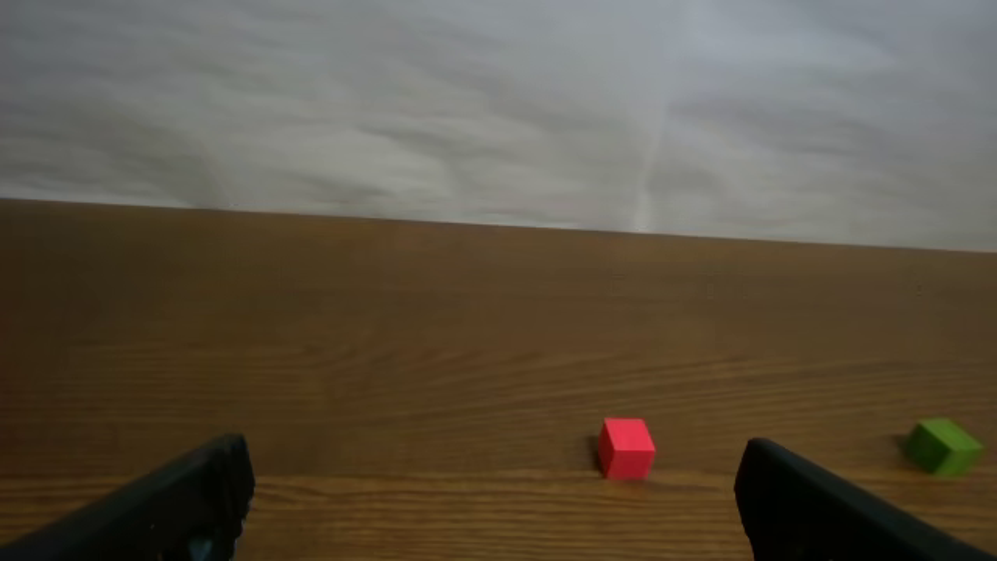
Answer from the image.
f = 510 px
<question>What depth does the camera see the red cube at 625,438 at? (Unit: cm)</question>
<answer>31.1 cm</answer>
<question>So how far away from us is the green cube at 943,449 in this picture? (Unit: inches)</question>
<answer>13.3 in</answer>
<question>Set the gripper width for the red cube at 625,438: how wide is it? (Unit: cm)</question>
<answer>3.4 cm</answer>
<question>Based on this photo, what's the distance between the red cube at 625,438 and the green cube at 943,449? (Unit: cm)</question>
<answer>22.4 cm</answer>
